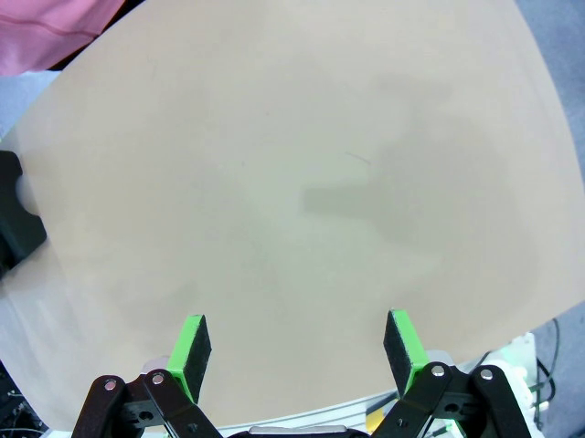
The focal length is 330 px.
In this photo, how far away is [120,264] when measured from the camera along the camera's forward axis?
41.3cm

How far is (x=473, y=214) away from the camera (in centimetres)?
32.7

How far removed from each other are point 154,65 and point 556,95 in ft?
1.578

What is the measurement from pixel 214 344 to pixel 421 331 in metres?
0.267

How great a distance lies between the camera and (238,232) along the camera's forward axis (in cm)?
37.5

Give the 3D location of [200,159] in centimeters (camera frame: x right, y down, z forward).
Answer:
(-10.4, -7.6, 36.2)

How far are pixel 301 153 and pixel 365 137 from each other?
6.9 centimetres

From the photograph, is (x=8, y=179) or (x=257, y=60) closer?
(x=257, y=60)

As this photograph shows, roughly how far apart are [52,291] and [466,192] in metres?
0.629

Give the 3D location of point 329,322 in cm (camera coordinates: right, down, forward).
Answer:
(4.4, 11.5, 38.2)

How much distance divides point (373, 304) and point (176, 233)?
0.249 meters

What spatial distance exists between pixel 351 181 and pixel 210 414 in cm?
40.8

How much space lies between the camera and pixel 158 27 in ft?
1.095

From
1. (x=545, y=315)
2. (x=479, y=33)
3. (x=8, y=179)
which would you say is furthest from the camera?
(x=8, y=179)

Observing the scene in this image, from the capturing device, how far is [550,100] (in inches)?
10.99

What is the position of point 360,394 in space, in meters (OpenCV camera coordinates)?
(0.092, 0.226, 0.400)

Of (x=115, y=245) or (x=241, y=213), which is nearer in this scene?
(x=241, y=213)

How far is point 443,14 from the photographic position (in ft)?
0.925

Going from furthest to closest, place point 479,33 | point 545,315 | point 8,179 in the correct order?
point 8,179
point 545,315
point 479,33

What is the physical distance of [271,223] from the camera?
14.40 inches

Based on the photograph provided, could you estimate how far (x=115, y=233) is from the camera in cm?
40.4

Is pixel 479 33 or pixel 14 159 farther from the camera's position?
pixel 14 159

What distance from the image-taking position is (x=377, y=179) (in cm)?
33.7
